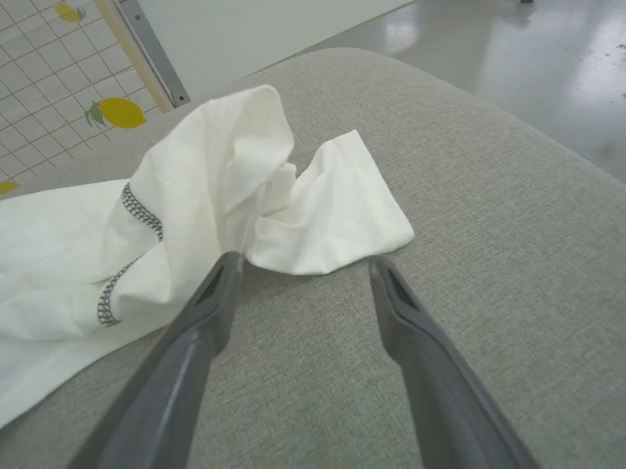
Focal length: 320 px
The photo places pixel <443, 242> at a depth of 7.3 inches.
Along the optical axis, pixel <214, 57> lies beyond pixel <17, 36> by 14.2 inches.
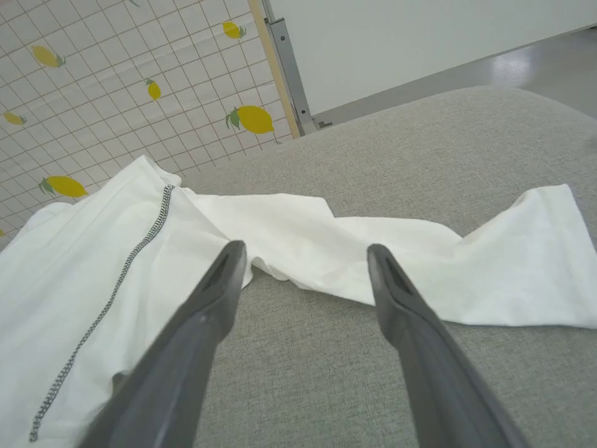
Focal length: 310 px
The photo places pixel <592, 266> at a depth of 6.8 inches.
Along the optical axis, pixel <326, 90> lies beyond pixel <216, 303> by 35.6 inches.
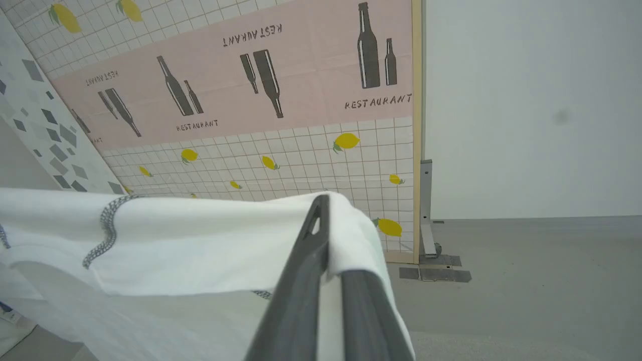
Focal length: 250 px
The photo places pixel <201, 188> at a depth of 40.1 inches.
